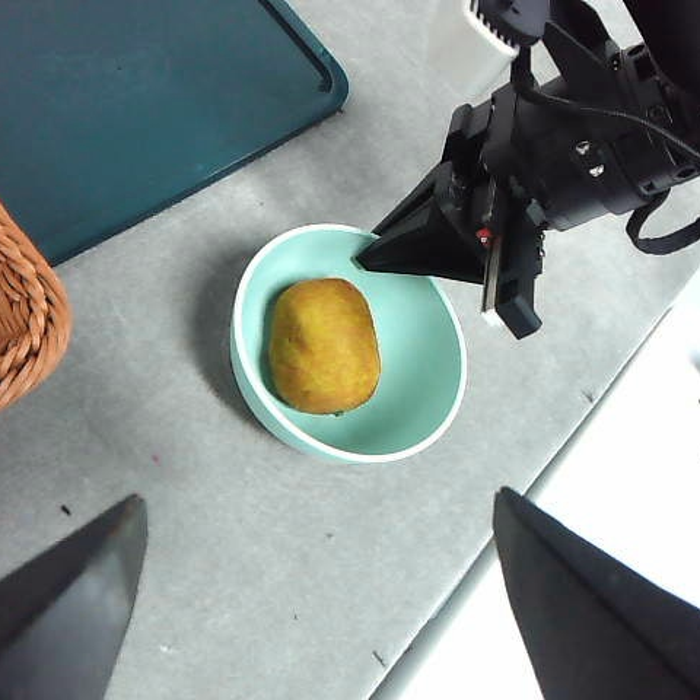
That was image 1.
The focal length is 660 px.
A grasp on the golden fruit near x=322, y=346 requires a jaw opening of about 5.5 cm.
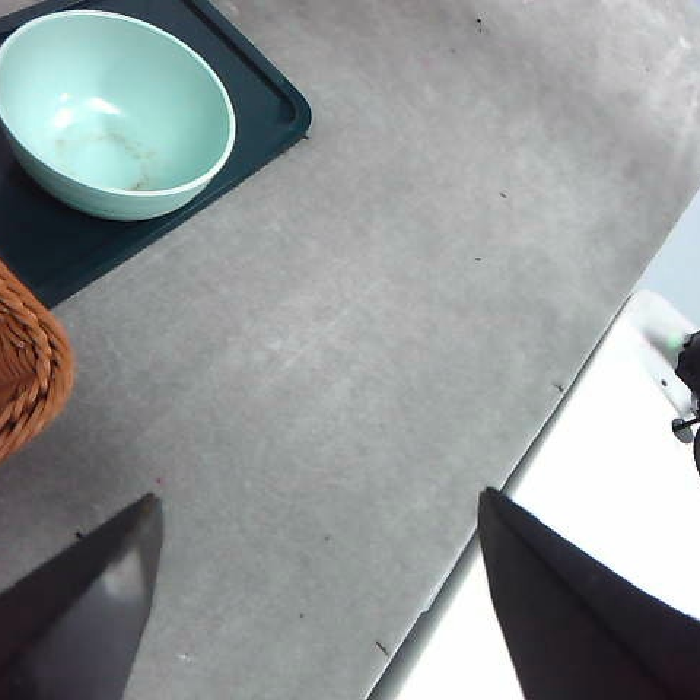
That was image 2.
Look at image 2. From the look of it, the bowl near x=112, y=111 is 39.7 cm from the camera.
